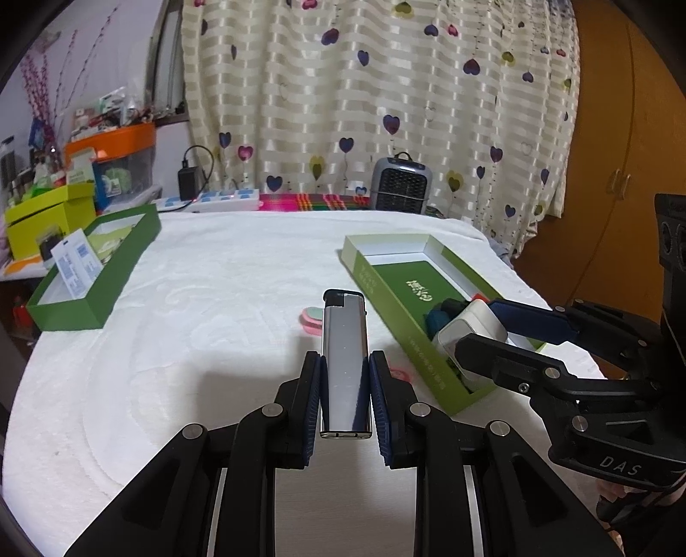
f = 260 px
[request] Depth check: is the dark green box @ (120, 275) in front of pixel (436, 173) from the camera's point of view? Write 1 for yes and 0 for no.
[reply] 1
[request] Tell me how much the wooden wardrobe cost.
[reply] Can't tell from the photo.
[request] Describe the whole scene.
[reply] A black gripper holds a silver lighter upright over a table covered with a white cloth, with another black gripper reaching in from the right. Open green boxes sit on either side of the table, and clutter is piled up at the left. Behind the table are a small grey appliance, pale curtains with colourful hearts and a wooden wardrobe.
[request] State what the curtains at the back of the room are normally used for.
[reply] Curtains are normally used to cover a window for privacy and to block light.
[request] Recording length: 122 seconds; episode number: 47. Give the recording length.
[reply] 122 seconds.
